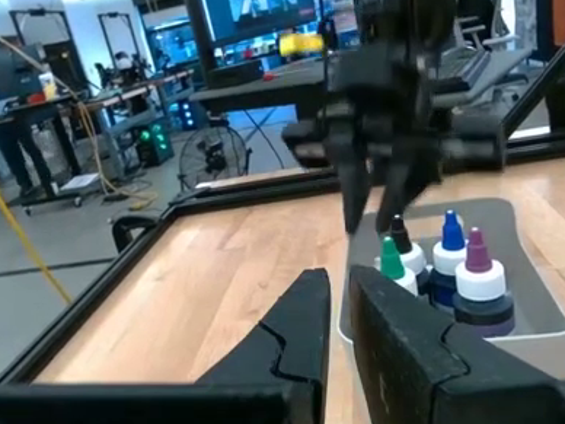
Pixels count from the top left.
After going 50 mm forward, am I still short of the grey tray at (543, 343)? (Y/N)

Y

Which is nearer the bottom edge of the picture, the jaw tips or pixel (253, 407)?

pixel (253, 407)

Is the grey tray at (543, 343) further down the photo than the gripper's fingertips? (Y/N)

Y

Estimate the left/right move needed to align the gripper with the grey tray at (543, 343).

right by 122 mm

